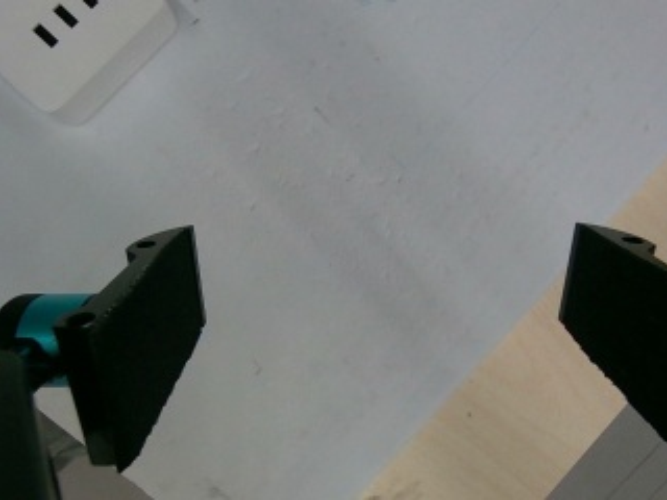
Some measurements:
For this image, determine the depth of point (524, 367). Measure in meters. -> about 0.296 meters
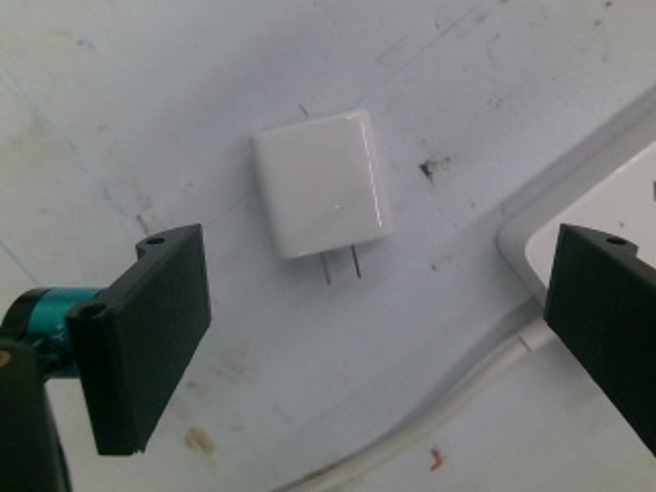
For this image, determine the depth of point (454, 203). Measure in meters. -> about 0.190 meters
